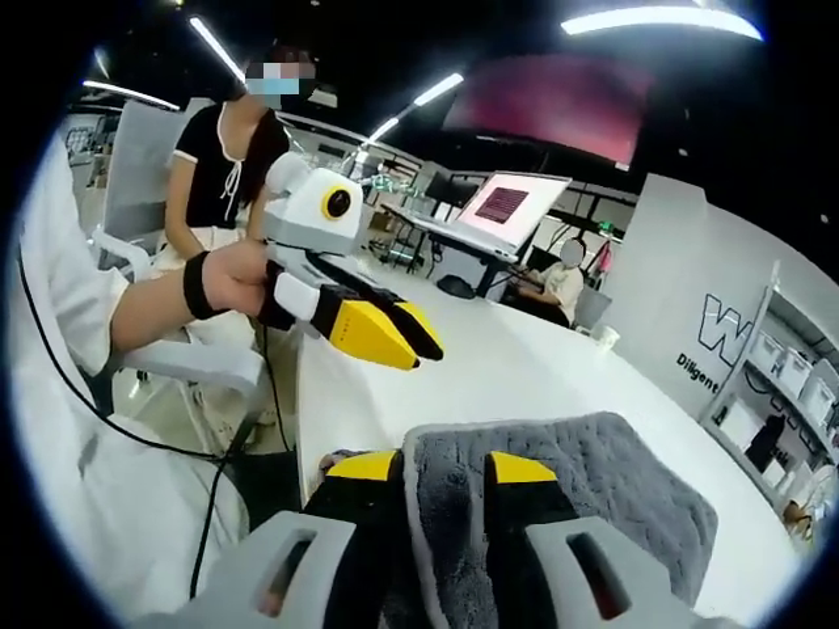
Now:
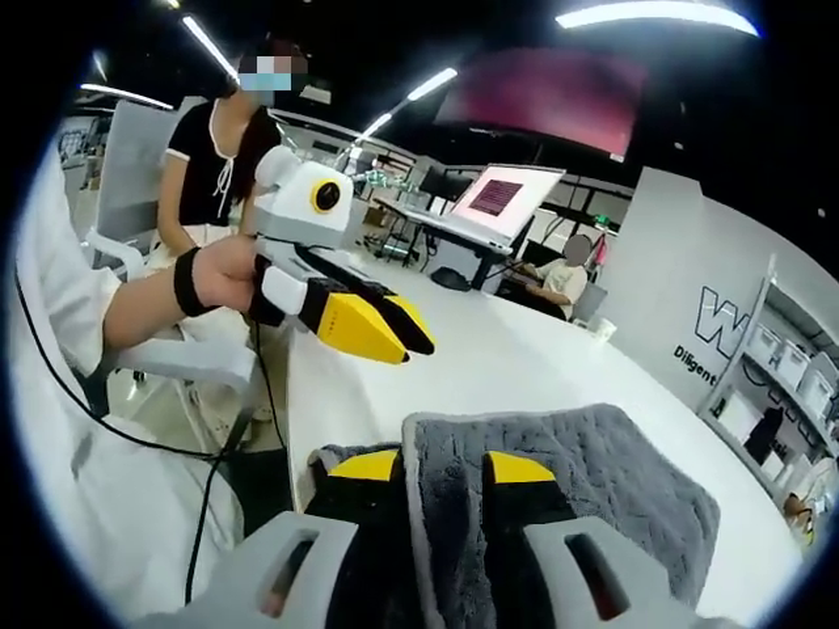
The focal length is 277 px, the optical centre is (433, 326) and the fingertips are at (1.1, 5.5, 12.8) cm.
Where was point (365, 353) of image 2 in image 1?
[376, 358]
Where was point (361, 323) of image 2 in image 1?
[373, 329]
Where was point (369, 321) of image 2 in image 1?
[380, 328]
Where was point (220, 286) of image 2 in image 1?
[230, 289]
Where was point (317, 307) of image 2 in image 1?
[330, 313]
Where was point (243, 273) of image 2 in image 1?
[253, 277]
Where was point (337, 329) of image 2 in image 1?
[349, 335]
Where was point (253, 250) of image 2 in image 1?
[265, 256]
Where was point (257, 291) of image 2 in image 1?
[269, 296]
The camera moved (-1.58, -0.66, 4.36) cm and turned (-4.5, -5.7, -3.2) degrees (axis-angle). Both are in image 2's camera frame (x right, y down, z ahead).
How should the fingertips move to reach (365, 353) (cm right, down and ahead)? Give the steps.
In image 1: (376, 358)
Lens distortion: too large to triangulate
Depth by eye ≈ 13.8 cm
Right of the camera = (x − centre x) × depth ÷ focal length = (365 − 433) × 13.8 ÷ 277 = -3.4 cm
Down from the camera = (y − centre y) × depth ÷ focal length = (353 − 326) × 13.8 ÷ 277 = 1.3 cm
From the fingertips = (right, down, depth) − fingertips = (-3.4, 1.3, 13.8) − (1.1, 5.5, 12.8) = (-4.5, -4.2, 1.0) cm
Between the fingers? no
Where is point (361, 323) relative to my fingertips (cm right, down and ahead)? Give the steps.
In image 1: (373, 329)
Lens distortion: too large to triangulate
Depth by eye ≈ 13.4 cm
Right of the camera = (x − centre x) × depth ÷ focal length = (361 − 433) × 13.4 ÷ 277 = -3.5 cm
Down from the camera = (y − centre y) × depth ÷ focal length = (323 − 326) × 13.4 ÷ 277 = -0.1 cm
From the fingertips = (right, down, depth) − fingertips = (-3.5, -0.1, 13.4) − (1.1, 5.5, 12.8) = (-4.6, -5.6, 0.6) cm
Between the fingers? no
